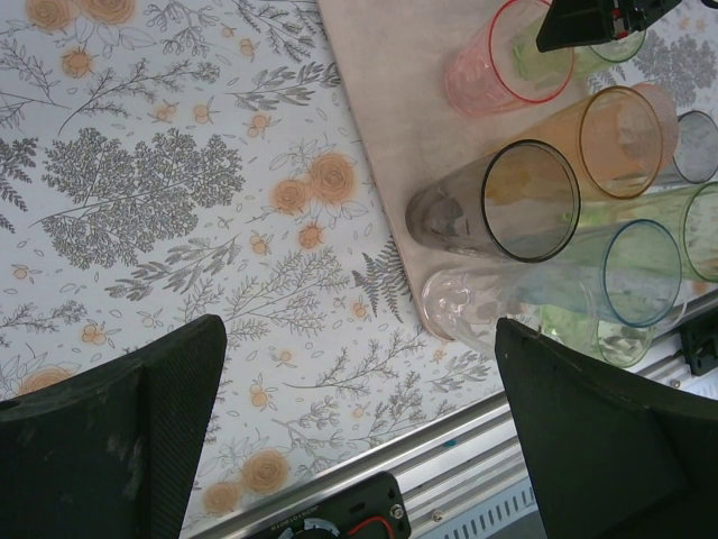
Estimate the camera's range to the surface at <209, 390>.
13.3 cm.
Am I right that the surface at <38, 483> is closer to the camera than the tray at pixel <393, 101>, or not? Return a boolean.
True
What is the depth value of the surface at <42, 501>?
6.6 cm.
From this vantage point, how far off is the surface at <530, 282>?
29.7 cm.
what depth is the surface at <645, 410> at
7.2 cm.
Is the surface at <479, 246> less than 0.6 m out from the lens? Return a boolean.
True
